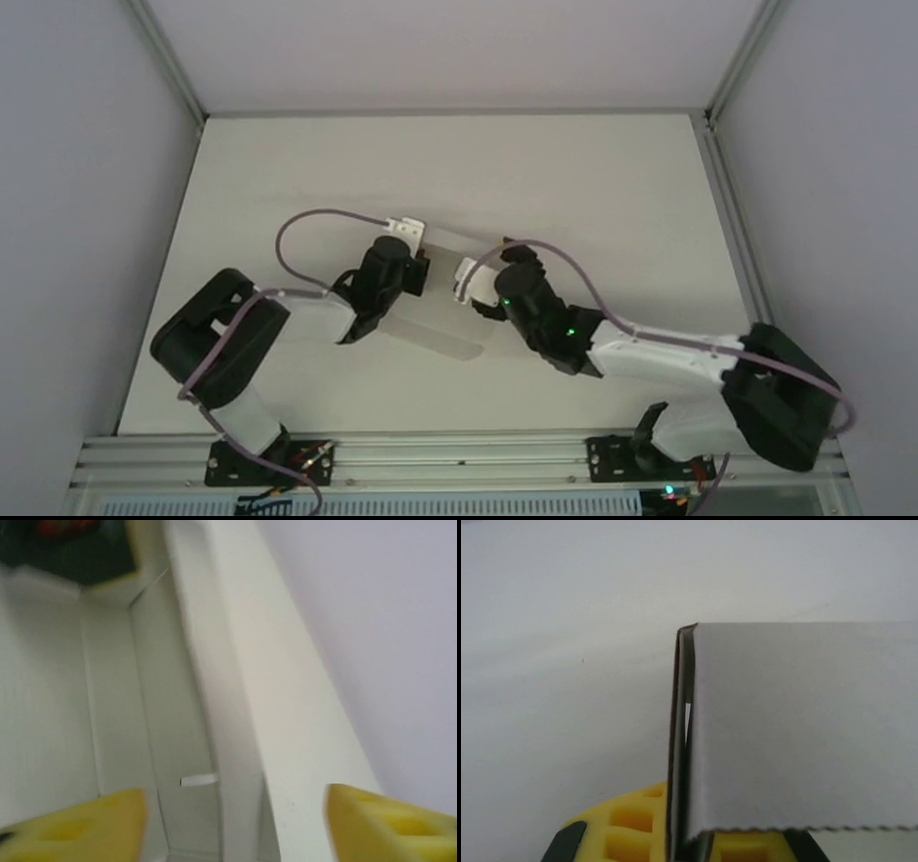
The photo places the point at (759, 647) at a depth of 7.5 cm.
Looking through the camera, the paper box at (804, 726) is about 5.8 cm away.
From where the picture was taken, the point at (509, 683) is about 19.2 cm away.
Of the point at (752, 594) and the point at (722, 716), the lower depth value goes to the point at (722, 716).
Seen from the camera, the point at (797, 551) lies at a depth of 26.4 cm.
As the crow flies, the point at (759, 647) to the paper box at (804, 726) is 2.6 cm.
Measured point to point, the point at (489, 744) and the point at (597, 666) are 8.0 cm apart.
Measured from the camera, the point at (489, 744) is 16.7 cm away.
